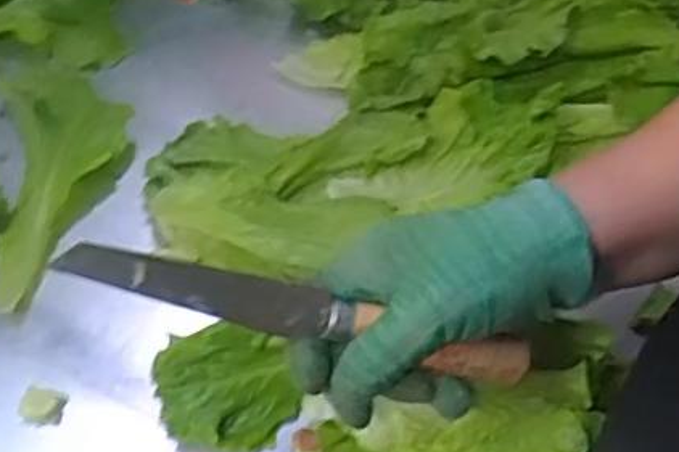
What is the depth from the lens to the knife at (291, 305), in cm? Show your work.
Edges: (59, 256), (529, 366)
Actual size across the line of sight: about 19.9 cm
Apparent size = sqrt((529 - 59)^2 + (366 - 256)^2) = 483 px
Focal length: about 920 px
Distance from the camera = focal length * actual size / apparent size = 920 * 19.9 / 483 = 37.9 cm
